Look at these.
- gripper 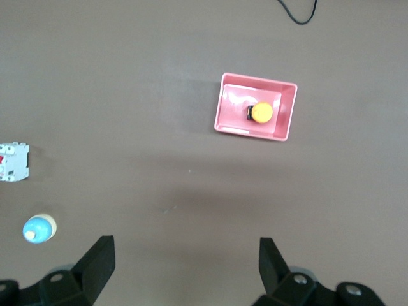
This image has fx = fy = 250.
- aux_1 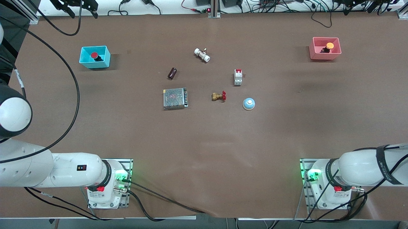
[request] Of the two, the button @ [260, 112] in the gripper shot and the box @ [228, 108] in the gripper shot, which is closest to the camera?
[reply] Looks like the button.
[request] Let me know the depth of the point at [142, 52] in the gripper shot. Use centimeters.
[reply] About 52.6 centimetres from the camera.
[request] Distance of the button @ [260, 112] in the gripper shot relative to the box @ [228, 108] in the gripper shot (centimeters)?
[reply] Roughly 10.4 centimetres in a straight line.
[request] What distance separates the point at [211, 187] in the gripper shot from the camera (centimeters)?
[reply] Depth: 56.6 centimetres.
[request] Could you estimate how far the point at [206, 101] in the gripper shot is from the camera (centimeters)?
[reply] Roughly 54.0 centimetres from the viewpoint.
